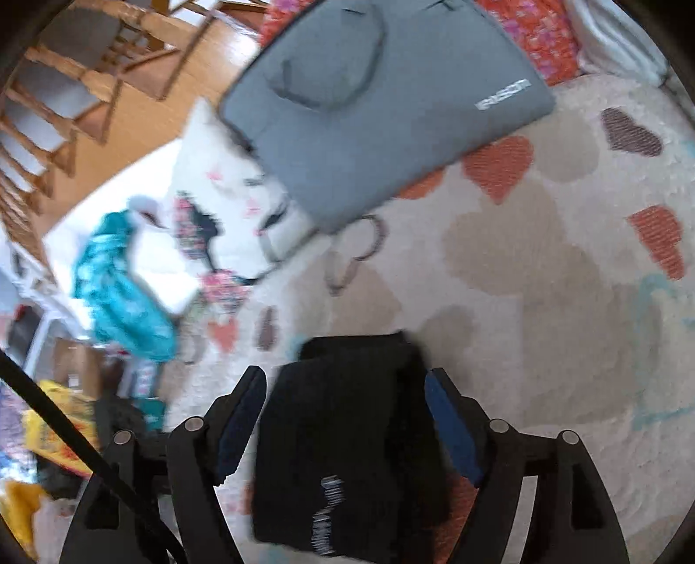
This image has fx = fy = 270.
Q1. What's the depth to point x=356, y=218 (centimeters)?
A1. Depth: 36.6 centimeters.

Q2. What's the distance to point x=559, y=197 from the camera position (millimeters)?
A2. It's roughly 164 millimeters from the lens.

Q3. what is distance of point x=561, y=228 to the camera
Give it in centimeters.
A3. Close to 15.5 centimeters.

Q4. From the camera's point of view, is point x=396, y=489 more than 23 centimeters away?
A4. no

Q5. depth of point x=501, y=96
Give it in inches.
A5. Point x=501, y=96 sits about 8.2 inches away.

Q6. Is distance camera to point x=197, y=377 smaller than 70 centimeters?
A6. yes

